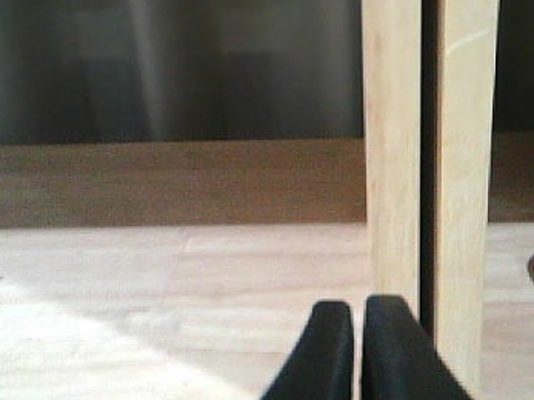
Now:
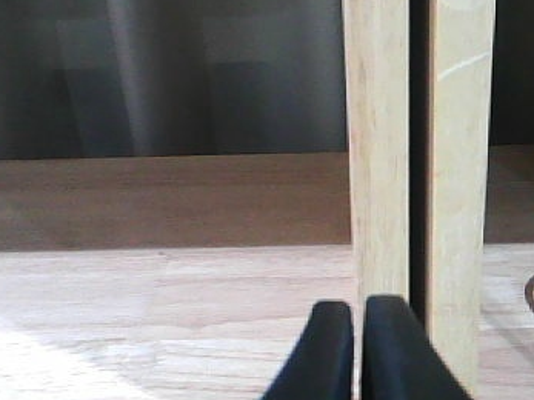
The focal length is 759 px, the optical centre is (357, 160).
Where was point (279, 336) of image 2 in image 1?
[295, 307]
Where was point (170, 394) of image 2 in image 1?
[192, 357]
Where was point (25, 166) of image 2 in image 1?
[48, 151]
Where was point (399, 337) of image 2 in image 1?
on the gripper
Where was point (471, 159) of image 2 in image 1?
[477, 128]
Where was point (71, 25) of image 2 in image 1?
[91, 15]
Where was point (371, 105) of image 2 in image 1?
[386, 77]
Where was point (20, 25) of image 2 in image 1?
[42, 15]
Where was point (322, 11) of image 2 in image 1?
[333, 3]
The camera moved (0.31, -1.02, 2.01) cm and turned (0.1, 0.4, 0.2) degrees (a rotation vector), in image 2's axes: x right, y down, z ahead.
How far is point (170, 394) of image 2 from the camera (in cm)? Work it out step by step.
In image 1: (192, 357)
Lens distortion: small
Without the rotation = (192, 357) rotated by (-0.1, -0.4, -0.2) degrees = (187, 359)
Disparity in y = 359 - 394 = -35 px
Pixels from centre = 359 - 160 = 199 px
Depth = (focal length × move down - pixels from centre × move ahead) / disparity = (759 × (-1.02) - 199 × 2.01) / (-35) = (-774.18 - 399.99) / (-35) = -1174.17 / (-35) = 33.5 cm
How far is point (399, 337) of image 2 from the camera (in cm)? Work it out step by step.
In image 1: it moves with the camera, so can't triangulate
Estimated depth ≈ 10.1 cm
